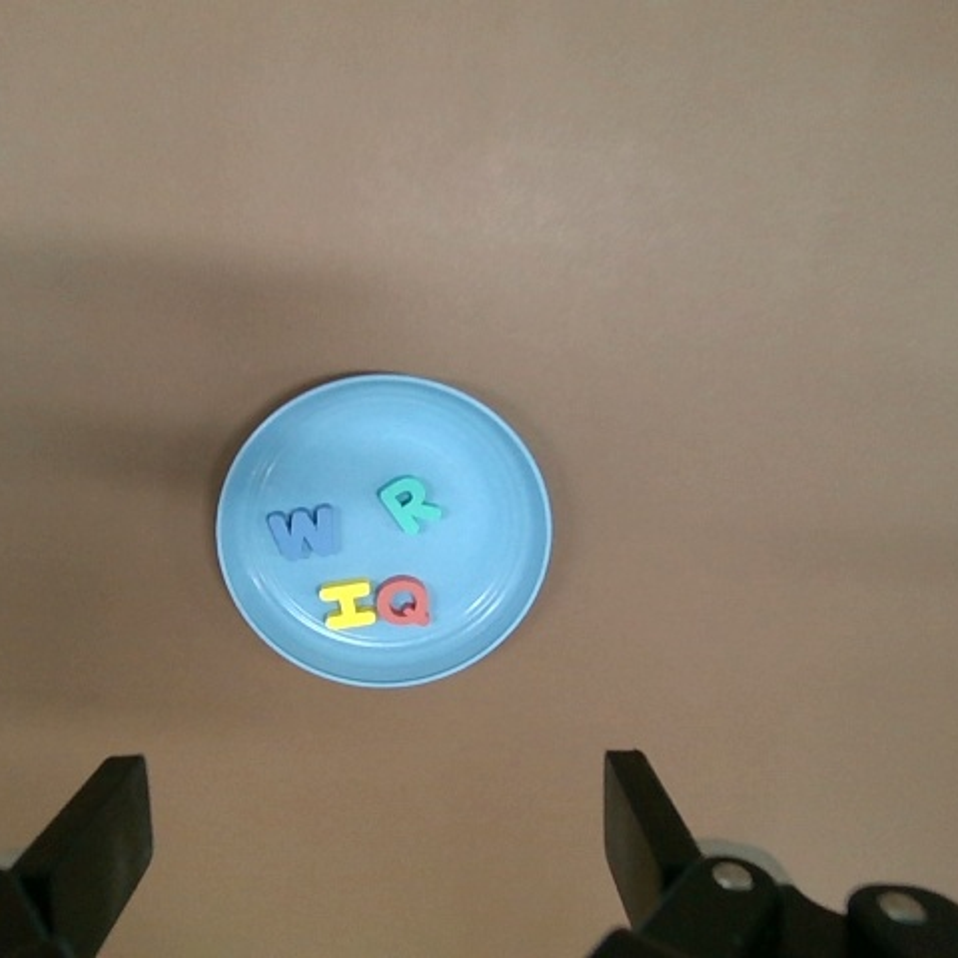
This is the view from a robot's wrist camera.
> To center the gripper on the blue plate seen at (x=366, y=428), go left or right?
Relative to the gripper, the blue plate seen at (x=366, y=428) is on the left.
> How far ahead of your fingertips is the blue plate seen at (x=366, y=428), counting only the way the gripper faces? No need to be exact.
The remaining forward travel before the fingers are even with the blue plate seen at (x=366, y=428) is 30 centimeters.
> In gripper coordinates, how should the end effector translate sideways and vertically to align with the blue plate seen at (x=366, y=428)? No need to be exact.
Aligning the claw with the blue plate seen at (x=366, y=428) in the end effector's frame takes 2 centimeters to the left and 6 centimeters up.
